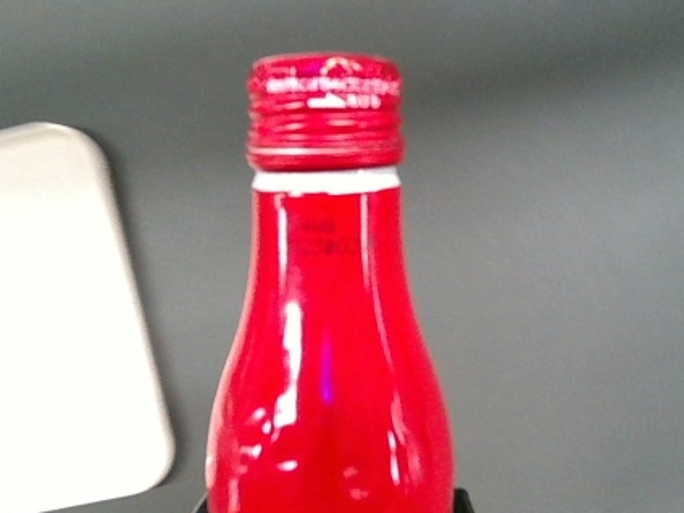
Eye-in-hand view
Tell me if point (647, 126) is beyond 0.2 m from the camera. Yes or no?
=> yes
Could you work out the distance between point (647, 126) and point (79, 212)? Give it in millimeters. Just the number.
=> 398
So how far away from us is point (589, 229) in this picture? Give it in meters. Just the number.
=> 0.427
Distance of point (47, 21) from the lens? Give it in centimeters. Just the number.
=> 44.7
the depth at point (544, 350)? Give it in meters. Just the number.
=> 0.429
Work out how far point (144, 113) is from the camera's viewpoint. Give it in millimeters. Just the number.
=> 444
